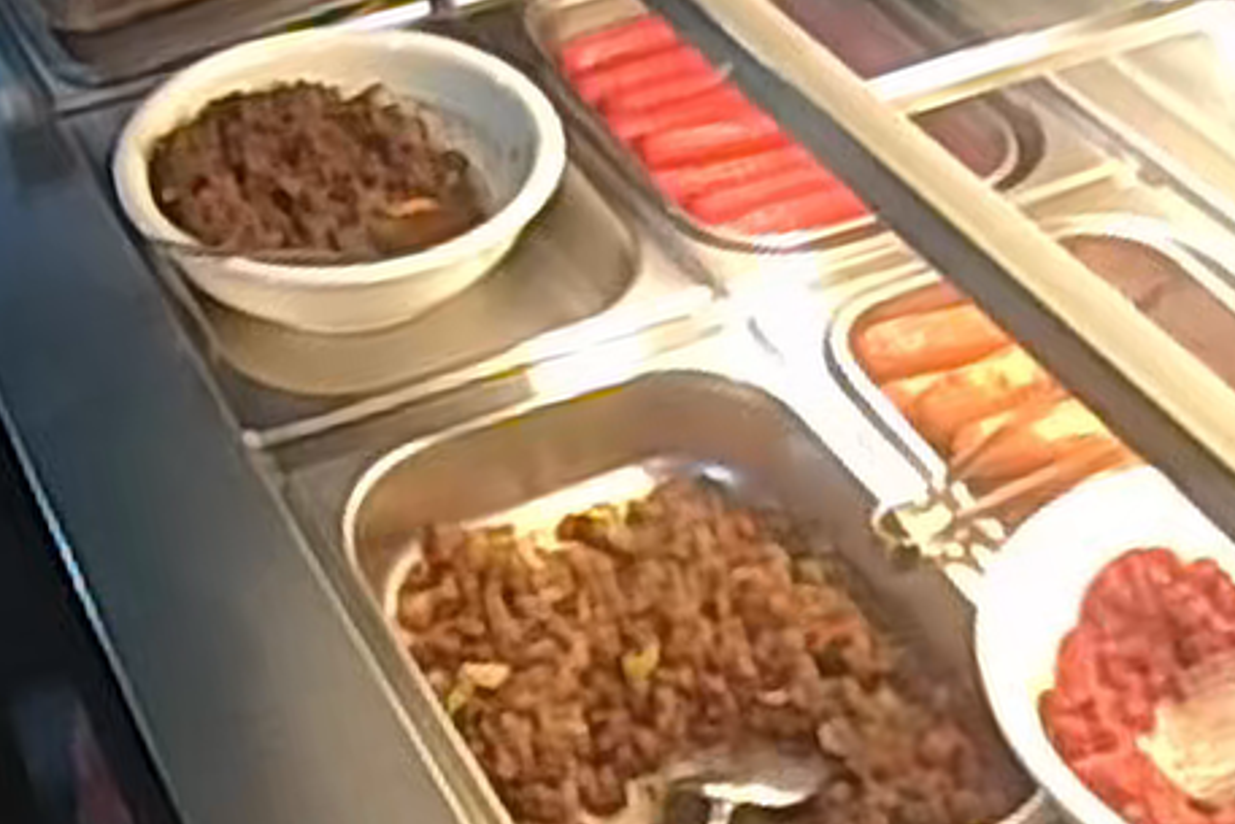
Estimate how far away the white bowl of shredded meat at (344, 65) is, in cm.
122.9
